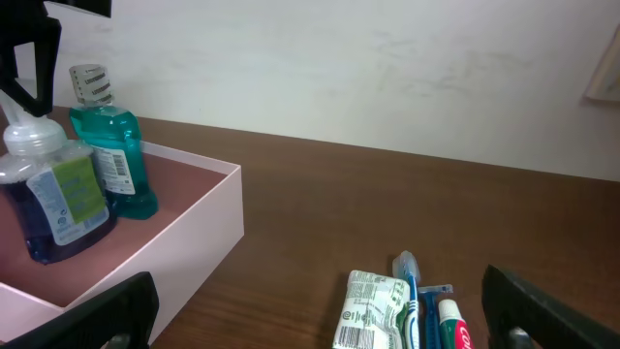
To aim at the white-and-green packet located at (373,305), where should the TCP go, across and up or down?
53 mm to the right, 131 mm down

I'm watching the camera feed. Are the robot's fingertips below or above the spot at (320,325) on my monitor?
above

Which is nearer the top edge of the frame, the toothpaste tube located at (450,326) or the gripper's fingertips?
the gripper's fingertips

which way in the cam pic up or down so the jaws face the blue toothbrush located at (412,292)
down

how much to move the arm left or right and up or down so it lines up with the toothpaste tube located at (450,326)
118 mm to the right, 150 mm down

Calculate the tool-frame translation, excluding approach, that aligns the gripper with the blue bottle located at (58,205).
227 mm to the left, 73 mm down

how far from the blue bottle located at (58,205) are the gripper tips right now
294 mm

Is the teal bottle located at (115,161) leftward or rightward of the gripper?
left

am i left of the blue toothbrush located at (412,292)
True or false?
true

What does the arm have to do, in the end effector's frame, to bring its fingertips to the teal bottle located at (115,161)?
205 mm to the left, 55 mm down, 234 mm forward

